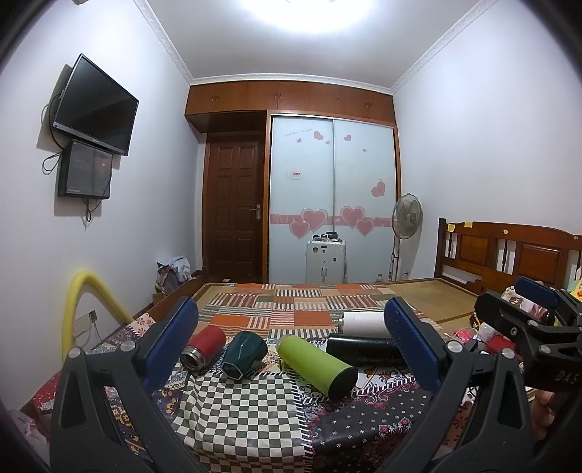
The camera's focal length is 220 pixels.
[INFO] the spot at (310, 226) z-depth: 2.40 metres
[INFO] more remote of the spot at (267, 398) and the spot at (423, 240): the spot at (423, 240)
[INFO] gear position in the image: no gear in this image
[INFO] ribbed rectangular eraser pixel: not in the image
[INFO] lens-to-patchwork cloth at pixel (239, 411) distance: 0.26 metres
